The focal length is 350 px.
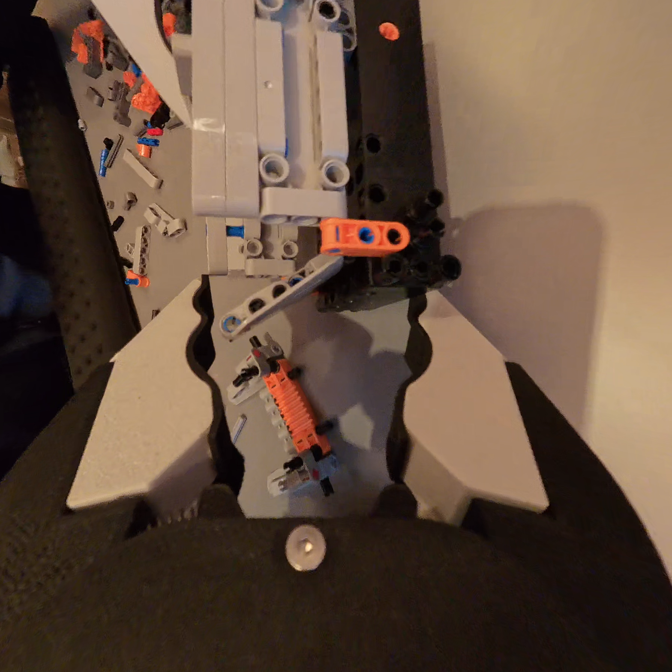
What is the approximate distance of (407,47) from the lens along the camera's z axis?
4.16 inches

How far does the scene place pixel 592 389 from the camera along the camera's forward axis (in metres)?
0.13

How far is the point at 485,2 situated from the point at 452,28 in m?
0.01

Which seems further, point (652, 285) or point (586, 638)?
point (652, 285)

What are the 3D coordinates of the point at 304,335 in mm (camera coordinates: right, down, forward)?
(-18, -1, 188)

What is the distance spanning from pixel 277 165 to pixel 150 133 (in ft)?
0.77

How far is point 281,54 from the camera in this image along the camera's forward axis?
83 millimetres

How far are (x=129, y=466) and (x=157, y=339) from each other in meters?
0.04

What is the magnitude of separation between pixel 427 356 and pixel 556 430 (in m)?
0.03

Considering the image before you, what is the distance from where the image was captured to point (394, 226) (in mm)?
90

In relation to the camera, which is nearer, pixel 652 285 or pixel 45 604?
pixel 45 604

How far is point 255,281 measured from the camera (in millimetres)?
204

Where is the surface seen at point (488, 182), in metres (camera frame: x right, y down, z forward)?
(0.060, -0.062, 0.138)

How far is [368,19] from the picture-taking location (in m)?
0.10

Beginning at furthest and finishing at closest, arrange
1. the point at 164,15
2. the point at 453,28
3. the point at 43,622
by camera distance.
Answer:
the point at 164,15, the point at 453,28, the point at 43,622

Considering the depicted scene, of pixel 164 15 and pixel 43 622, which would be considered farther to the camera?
pixel 164 15

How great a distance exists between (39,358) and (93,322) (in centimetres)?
8.5

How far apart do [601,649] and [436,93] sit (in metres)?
0.17

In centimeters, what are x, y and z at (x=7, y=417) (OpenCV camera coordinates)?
(-27.0, 6.6, 26.9)

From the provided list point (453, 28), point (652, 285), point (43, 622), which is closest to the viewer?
point (43, 622)

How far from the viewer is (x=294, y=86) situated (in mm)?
87

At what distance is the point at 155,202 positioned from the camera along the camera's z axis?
9.90 inches

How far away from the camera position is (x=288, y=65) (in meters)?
0.09
